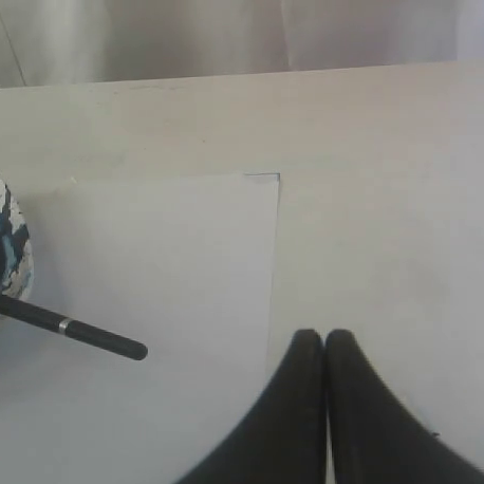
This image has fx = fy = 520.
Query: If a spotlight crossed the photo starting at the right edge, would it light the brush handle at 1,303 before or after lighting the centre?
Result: After
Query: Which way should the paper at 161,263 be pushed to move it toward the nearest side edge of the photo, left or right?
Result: Left
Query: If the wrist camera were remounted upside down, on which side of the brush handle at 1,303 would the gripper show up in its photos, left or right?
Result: Left
